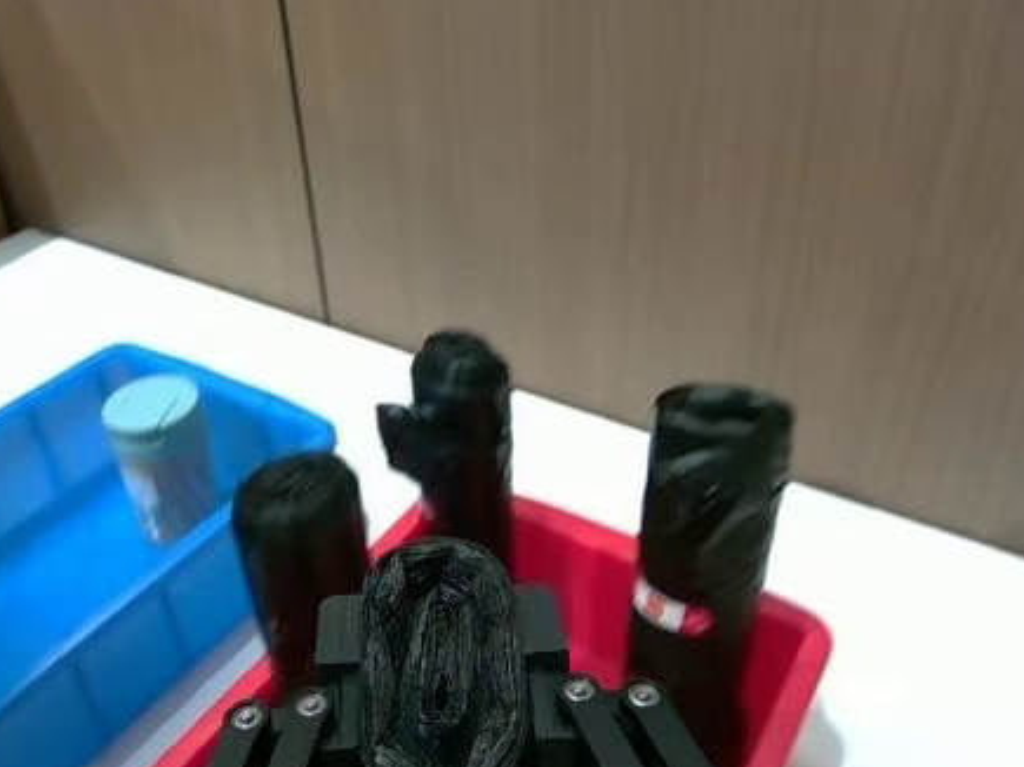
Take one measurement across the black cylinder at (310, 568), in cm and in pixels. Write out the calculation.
Real size ~ 3.7 cm
Edges: (250, 585), (366, 554)
Apparent size = sqrt((366 - 250)**2 + (585 - 554)**2) = 120 px
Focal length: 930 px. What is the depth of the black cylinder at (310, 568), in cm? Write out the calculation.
Depth = focal length * real size / apparent size = 930 * 3.7 / 120 = 28.7 cm
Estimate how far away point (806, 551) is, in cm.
47.0
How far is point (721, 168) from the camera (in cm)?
45.4
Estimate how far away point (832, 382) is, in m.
0.47
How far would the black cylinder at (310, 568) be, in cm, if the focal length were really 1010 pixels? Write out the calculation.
Depth = focal length * real size / apparent size = 1010 * 3.7 / 120 = 31.1 cm
